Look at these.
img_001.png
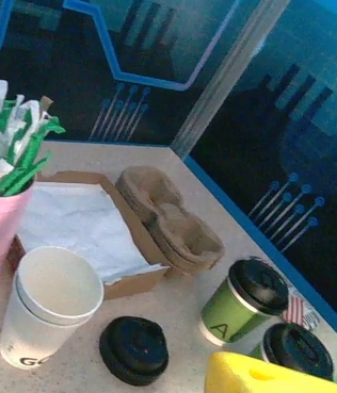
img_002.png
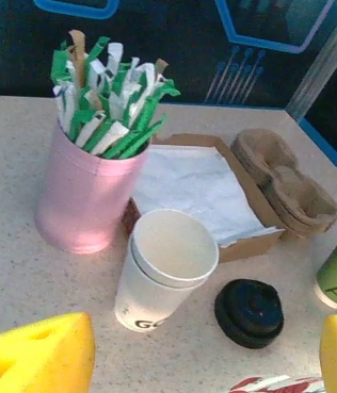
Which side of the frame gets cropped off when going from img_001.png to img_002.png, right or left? right
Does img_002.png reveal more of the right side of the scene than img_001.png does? no
